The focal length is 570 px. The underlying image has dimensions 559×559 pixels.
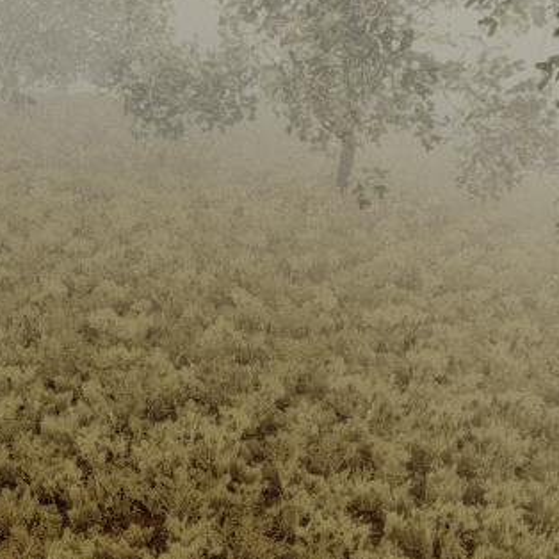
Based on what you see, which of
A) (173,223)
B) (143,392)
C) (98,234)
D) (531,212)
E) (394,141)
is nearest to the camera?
(143,392)

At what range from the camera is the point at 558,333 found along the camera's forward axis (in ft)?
30.4

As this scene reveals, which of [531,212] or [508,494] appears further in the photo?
[531,212]

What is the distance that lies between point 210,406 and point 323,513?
8.65 ft

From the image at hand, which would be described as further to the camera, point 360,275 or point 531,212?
point 531,212

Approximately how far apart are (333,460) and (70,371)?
12.3 ft

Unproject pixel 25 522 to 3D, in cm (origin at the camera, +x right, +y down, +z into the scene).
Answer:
(-240, 230, 508)

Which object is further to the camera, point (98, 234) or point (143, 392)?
point (98, 234)

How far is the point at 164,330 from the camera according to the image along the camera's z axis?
8790 mm

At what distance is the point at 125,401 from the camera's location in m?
6.83

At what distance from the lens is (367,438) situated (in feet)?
21.9

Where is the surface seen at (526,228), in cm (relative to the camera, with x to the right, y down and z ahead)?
(665, -126, 1578)

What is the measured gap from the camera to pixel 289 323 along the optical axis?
9191mm

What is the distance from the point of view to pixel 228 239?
40.6ft

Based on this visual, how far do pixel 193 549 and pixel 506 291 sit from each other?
890cm

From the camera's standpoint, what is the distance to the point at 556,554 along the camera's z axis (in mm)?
5222

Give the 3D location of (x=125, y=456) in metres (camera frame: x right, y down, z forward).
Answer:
(-1.77, 2.05, 6.29)

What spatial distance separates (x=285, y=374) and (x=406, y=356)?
1953 millimetres

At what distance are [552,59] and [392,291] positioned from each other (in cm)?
538

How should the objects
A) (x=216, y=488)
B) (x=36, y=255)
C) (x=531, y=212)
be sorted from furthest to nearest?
1. (x=531, y=212)
2. (x=36, y=255)
3. (x=216, y=488)

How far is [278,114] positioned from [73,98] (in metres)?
19.9

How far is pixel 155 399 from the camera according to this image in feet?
23.3

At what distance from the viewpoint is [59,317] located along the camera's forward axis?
834 cm
